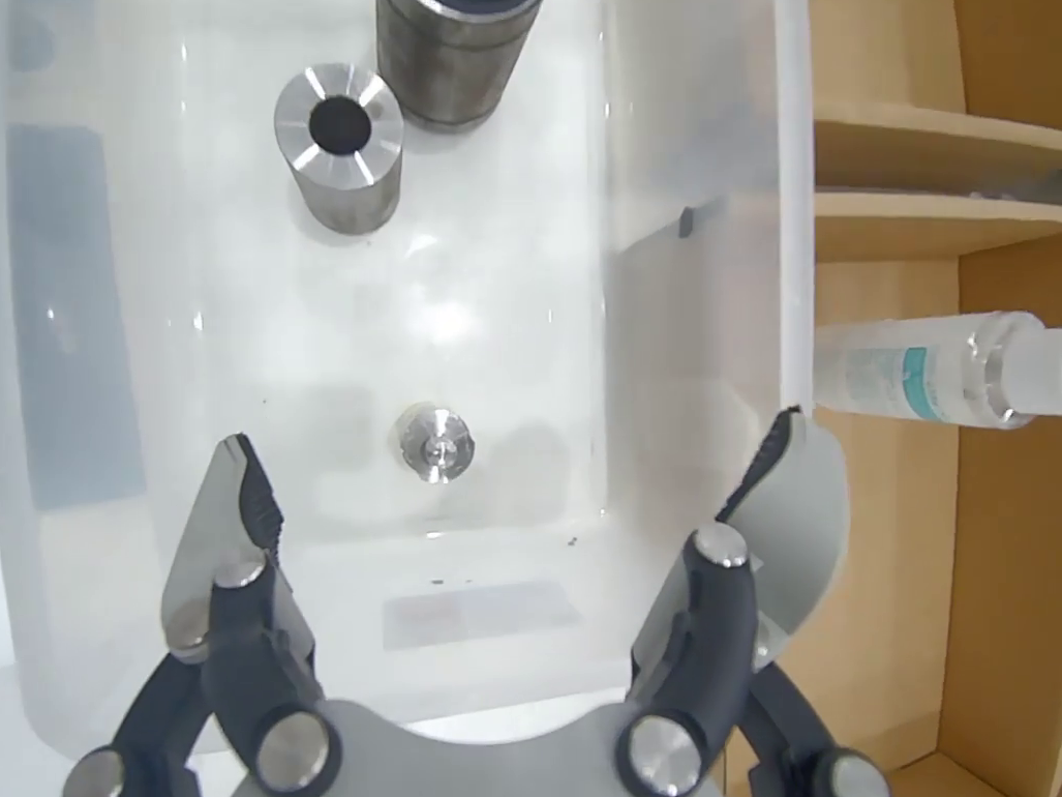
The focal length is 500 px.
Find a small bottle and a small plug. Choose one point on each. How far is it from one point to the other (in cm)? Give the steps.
Small bottle: pixel (932, 372), depth ≈ 16.4 cm
Small plug: pixel (431, 445), depth ≈ 16.6 cm
Gap across the image ≈ 17.6 cm
Depth gap = 16.6 − 16.4 = 0.2 cm
Total distance = √(gap across the image² + depth gap²) = √(17.6² + 0.2²) = 17.6 cm
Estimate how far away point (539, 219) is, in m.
0.212
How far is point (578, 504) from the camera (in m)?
0.230
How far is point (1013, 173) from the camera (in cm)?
21.4
